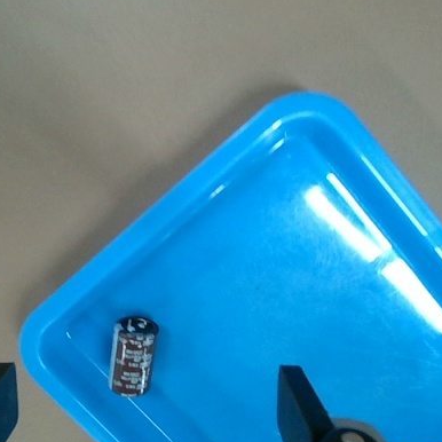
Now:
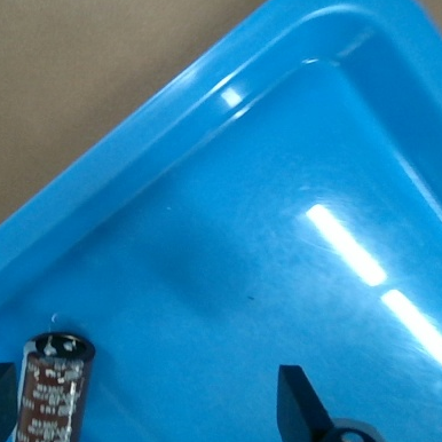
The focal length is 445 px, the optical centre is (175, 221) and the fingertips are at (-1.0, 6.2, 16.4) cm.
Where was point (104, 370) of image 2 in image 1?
[163, 339]
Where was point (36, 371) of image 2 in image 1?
[124, 341]
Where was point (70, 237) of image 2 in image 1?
[140, 256]
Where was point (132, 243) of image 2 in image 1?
[178, 257]
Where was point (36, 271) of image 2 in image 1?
[117, 279]
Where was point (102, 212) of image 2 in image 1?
[159, 239]
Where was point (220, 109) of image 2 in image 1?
[233, 174]
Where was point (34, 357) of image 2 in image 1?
[123, 333]
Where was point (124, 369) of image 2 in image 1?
[177, 338]
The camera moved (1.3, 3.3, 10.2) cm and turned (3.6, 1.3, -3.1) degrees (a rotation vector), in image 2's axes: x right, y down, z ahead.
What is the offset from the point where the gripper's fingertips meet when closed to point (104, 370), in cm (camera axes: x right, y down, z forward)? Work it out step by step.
In image 1: (163, 339)
Lens distortion: small
Corrected for the turn = (163, 339) rotated by (-3.6, -1.3, 3.1) degrees = (145, 368)
Shift in x = 145 - 104 = 41 px
Pixels from centre = 145 - 175 = -30 px
Depth = (focal length * move right - pixels from centre * move ahead) / shift = (445 * 1.3 - (-30) * 10.2) / 41 = (578.5 - (-306)) / 41 = 884.5 / 41 = 21.6 cm
Right of the camera = (x - centre x) * depth / focal length = (104 - 175) * 21.6 / 445 = -3.4 cm
Down from the camera = (y - centre y) * depth / focal length = (370 - 221) * 21.6 / 445 = 7.2 cm
Offset = (right, down, depth) - fingertips = (-3.4, 7.2, 21.6) - (-1.0, 6.2, 16.4) = (-2.4, 1.0, 5.2) cm
Between the fingers? no
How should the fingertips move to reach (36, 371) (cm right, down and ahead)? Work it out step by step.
In image 1: (124, 341)
Lens distortion: small
Corrected for the turn = (124, 341) rotated by (-3.6, -1.3, 3.1) degrees = (105, 369)
Shift in x = 105 - 36 = 69 px
Pixels from centre = 105 - 175 = -70 px
Depth = (focal length * move right - pixels from centre * move ahead) / shift = (445 * 1.3 - (-70) * 10.2) / 69 = (578.5 - (-714)) / 69 = 1292.5 / 69 = 18.7 cm
Right of the camera = (x - centre x) * depth / focal length = (36 - 175) * 18.7 / 445 = -5.8 cm
Down from the camera = (y - centre y) * depth / focal length = (371 - 221) * 18.7 / 445 = 6.3 cm
Offset = (right, down, depth) - fingertips = (-5.8, 6.3, 18.7) - (-1.0, 6.2, 16.4) = (-4.8, 0.1, 2.3) cm
Between the fingers? no
